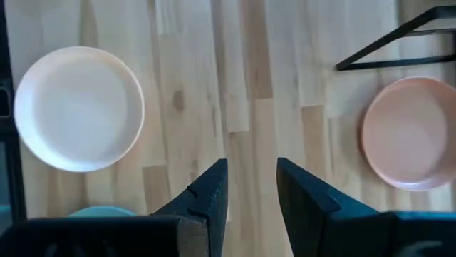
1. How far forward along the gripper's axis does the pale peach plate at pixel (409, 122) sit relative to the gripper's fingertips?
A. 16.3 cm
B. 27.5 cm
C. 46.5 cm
B
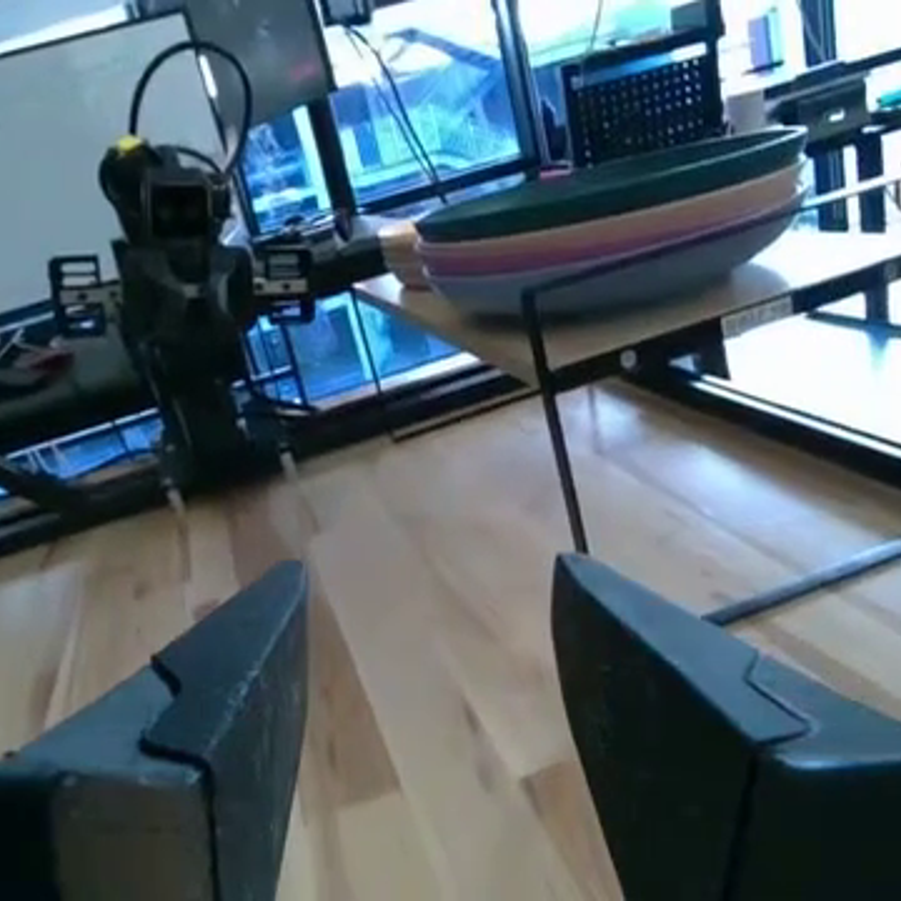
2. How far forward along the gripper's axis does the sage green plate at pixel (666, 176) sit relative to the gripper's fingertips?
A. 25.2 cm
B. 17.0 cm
A
